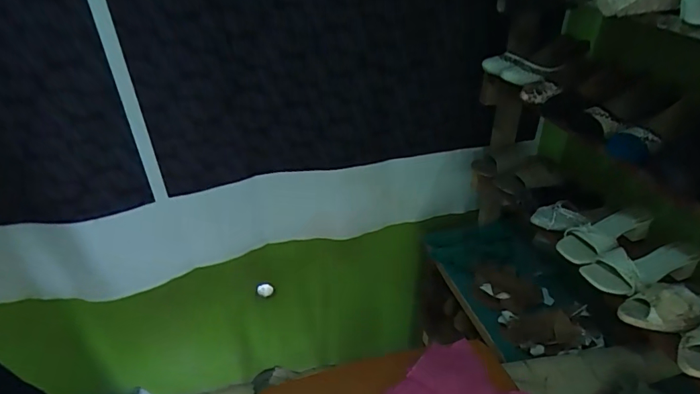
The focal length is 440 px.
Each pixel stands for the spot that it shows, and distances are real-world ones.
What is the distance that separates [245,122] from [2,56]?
0.48 meters

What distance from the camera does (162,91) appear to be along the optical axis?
3.438 ft

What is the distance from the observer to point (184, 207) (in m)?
1.14

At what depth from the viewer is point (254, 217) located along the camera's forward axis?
4.047 ft

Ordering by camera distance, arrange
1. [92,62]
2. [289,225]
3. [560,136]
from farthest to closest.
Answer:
[289,225]
[560,136]
[92,62]

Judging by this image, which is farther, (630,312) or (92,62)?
(92,62)

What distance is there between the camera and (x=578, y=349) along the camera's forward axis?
0.91 meters

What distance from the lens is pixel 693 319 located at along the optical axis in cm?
66.7

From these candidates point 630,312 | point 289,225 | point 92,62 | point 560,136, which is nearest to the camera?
point 630,312

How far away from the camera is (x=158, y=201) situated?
113.2 cm

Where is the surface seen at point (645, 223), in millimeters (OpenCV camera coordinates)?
(598, 55, 863)

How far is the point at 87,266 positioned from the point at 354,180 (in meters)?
0.70

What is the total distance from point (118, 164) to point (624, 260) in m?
1.09

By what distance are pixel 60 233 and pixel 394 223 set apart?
0.85m

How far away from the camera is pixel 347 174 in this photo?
118.1 centimetres

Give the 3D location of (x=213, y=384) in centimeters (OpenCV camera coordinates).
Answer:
(-48.6, 67.2, 156.2)

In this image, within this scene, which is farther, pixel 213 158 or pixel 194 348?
pixel 194 348

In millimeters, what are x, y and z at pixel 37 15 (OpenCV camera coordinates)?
(-606, -348, 931)

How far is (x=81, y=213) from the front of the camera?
42.33 inches

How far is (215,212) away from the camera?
1.17 m

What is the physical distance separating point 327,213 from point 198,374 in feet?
2.55

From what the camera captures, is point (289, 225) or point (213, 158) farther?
point (289, 225)

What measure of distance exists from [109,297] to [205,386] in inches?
22.95
